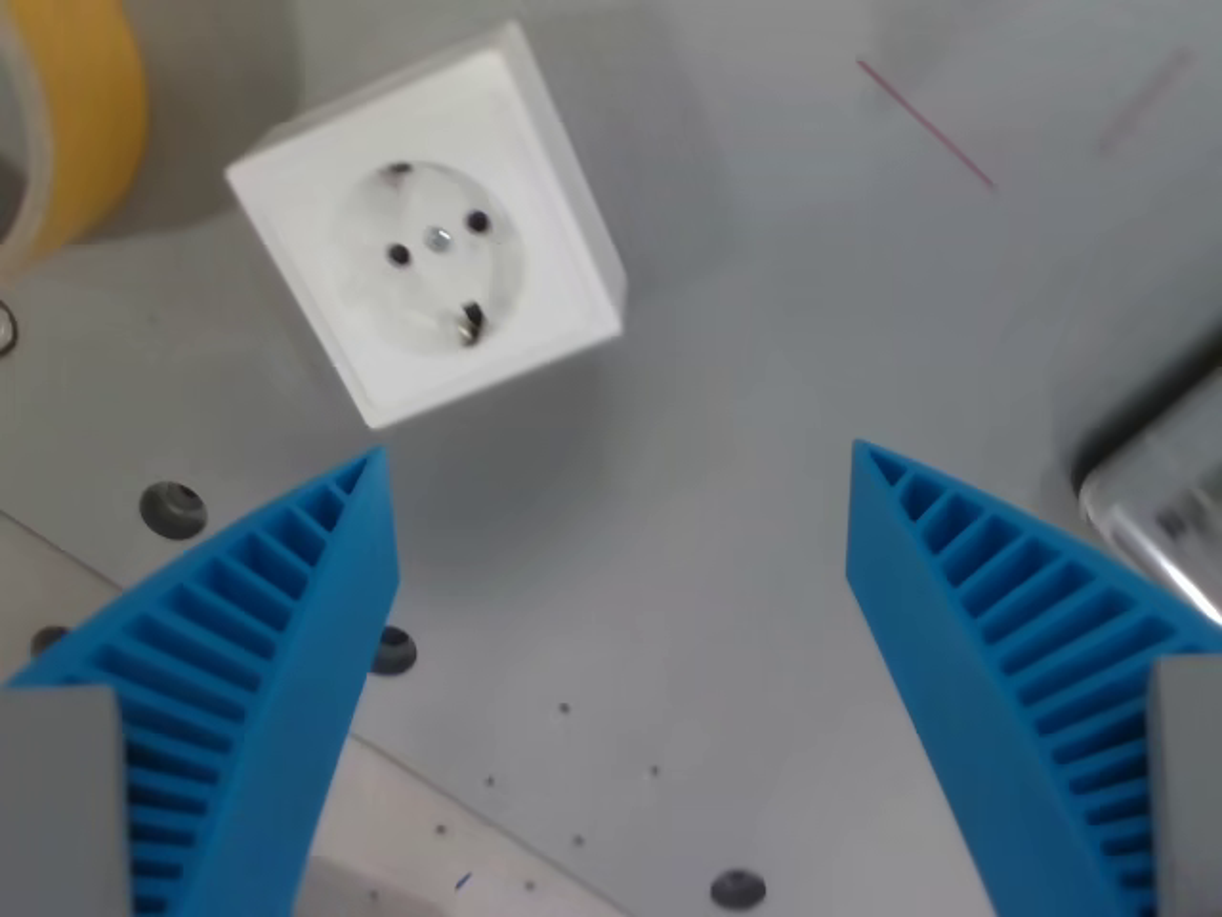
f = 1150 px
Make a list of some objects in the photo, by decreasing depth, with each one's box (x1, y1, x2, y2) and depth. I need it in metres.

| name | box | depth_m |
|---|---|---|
| silver metal device | [1079, 371, 1222, 625] | 0.298 |
| white power socket | [227, 23, 626, 428] | 0.250 |
| yellow tape roll | [0, 0, 147, 279] | 0.235 |

